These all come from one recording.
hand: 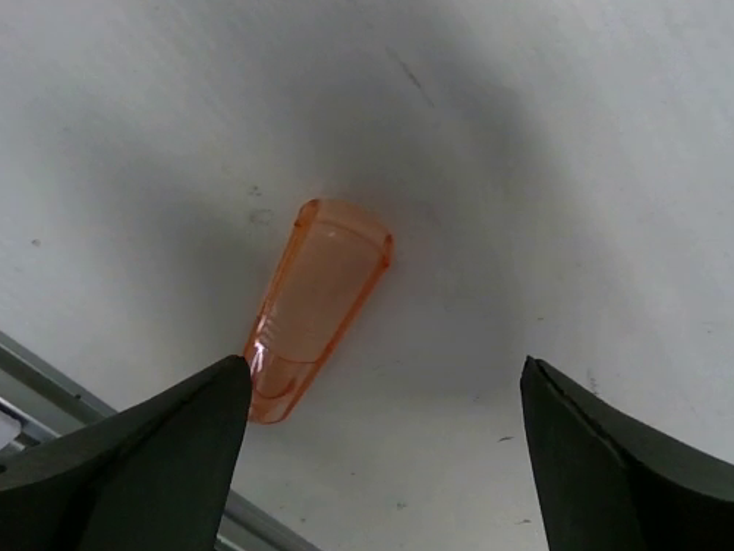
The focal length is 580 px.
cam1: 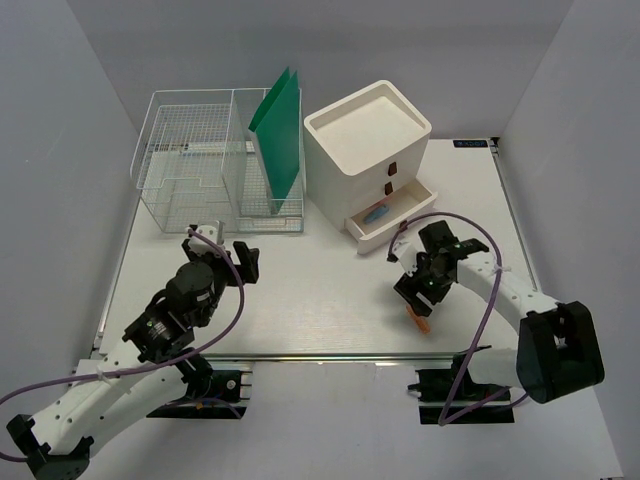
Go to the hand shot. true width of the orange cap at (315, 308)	2.4 centimetres
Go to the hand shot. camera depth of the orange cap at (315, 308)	16.1 centimetres
